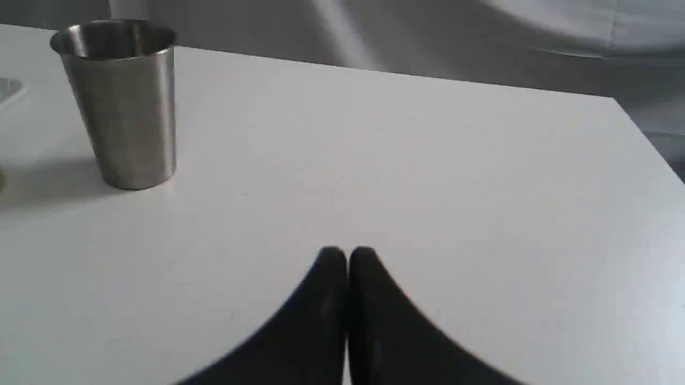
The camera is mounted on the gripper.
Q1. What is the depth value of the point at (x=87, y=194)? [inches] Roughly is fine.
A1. roughly 15 in

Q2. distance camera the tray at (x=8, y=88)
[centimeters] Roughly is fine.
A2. roughly 50 cm

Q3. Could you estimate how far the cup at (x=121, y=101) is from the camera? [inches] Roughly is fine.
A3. roughly 14 in

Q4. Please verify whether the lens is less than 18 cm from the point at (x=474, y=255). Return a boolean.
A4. false

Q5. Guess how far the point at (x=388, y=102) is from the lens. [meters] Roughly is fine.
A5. roughly 0.61 m

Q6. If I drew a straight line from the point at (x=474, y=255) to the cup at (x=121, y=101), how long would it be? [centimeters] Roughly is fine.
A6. roughly 29 cm

